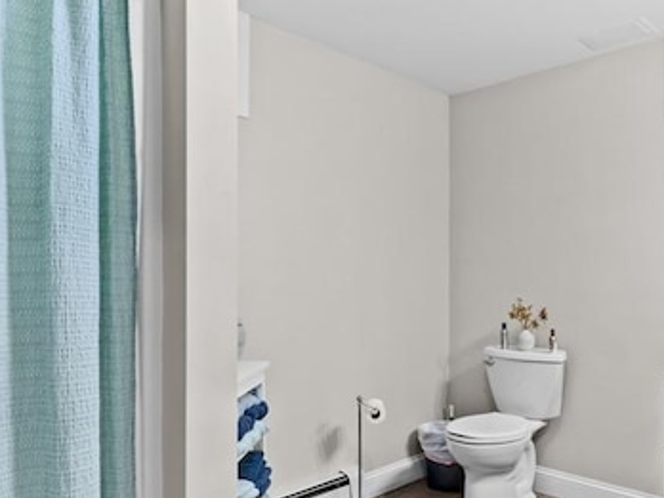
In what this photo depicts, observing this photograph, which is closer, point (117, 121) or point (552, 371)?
point (117, 121)

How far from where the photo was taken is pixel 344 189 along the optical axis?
9.95 feet

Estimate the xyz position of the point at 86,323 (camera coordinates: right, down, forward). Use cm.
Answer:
(-40, 12, 93)

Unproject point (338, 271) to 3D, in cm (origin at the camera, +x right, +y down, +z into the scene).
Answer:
(4, 13, 298)

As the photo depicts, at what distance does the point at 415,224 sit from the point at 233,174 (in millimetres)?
2392

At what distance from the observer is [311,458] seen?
276 cm

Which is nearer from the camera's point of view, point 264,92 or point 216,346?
point 216,346

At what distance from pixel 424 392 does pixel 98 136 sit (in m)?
2.80

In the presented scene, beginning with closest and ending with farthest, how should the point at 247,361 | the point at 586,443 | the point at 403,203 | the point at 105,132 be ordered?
the point at 105,132
the point at 247,361
the point at 586,443
the point at 403,203

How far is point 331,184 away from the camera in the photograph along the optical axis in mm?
2970

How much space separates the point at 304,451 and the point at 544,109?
229 centimetres

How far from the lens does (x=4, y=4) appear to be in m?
0.93

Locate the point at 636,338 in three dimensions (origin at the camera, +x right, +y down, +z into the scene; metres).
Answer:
(1.55, 0.46, 2.73)

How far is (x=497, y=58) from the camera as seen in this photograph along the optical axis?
3036 mm

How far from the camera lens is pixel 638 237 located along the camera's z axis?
2.76m

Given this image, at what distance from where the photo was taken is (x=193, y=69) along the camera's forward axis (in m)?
1.09

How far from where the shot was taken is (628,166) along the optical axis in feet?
9.22

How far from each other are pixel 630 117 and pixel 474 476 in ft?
6.50

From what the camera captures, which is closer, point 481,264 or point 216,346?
point 216,346

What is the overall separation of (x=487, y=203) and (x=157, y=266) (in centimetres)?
268

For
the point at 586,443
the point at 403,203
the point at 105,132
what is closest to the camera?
the point at 105,132

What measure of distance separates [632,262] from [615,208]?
294 mm

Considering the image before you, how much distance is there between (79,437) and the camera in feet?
2.94
